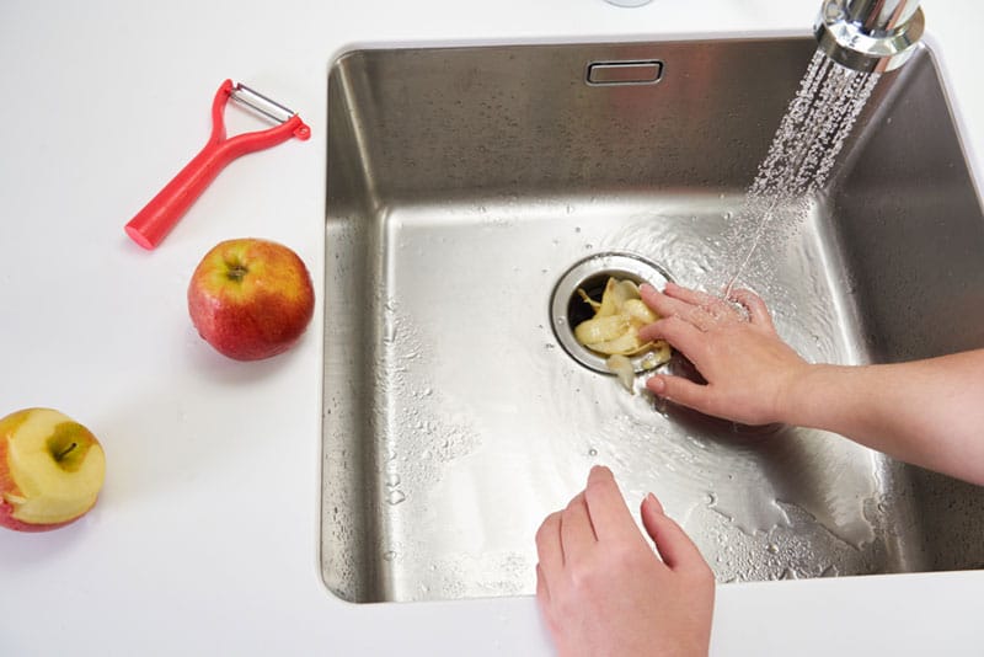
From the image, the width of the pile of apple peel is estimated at 8.8 cm.
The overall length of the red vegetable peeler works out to 13.2 cm.
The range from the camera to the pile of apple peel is 82.3 cm.
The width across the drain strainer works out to 10.1 cm.
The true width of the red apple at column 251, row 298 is 7.7 cm.
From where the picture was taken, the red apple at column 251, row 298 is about 61.9 cm away.
